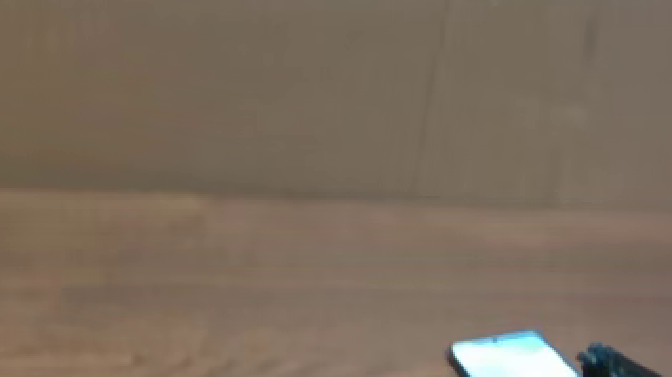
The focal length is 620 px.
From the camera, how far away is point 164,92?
625 mm

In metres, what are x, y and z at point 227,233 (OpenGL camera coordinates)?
(-0.107, -0.043, -0.597)

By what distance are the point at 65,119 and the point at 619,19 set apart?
0.56 meters

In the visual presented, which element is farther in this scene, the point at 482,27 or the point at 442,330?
the point at 482,27

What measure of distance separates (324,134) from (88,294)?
291 millimetres

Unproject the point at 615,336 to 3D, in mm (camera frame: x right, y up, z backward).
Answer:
(210, -112, -511)

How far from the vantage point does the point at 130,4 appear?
0.58 m

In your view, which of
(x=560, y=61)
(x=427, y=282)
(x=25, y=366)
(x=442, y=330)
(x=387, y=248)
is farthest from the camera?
(x=560, y=61)

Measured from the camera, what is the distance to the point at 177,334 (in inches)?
17.95

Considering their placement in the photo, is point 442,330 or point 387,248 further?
point 387,248

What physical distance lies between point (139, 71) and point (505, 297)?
1.333 feet

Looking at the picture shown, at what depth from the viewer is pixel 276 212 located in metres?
0.64

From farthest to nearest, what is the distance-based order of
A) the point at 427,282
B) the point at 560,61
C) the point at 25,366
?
the point at 560,61 > the point at 427,282 > the point at 25,366

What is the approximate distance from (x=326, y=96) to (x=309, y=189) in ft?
0.35

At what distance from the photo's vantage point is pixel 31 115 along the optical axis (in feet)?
2.06

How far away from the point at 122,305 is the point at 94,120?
0.802ft

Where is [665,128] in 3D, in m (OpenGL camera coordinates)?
(0.332, 0.062, -0.682)

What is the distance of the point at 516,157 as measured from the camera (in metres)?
0.68

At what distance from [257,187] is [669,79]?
42.7 centimetres

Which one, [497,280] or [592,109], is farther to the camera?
[592,109]

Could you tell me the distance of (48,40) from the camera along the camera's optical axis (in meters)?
0.59

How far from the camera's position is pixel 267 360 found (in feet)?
1.45

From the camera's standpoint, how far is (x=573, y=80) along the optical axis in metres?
0.65
